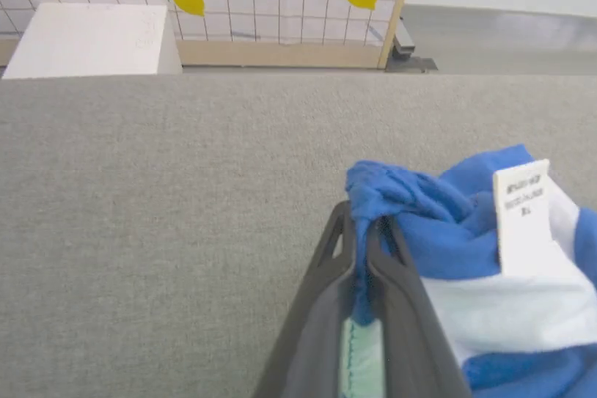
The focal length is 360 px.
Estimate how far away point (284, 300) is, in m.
0.182
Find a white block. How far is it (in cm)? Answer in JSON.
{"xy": [86, 39], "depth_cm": 58.7}
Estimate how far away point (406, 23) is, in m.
1.042
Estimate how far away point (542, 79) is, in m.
0.368
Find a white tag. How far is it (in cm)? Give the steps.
Position in the image: (520, 182)
Edge pixels: (520, 166), (527, 258)
Size in pixels = sqrt((527 - 520)^2 + (258 - 166)^2) = 92 px
Real size ≈ 2.7 cm
Depth = focal length * real size / size in pixels = 360 * 2.7 / 92 = 10.6 cm
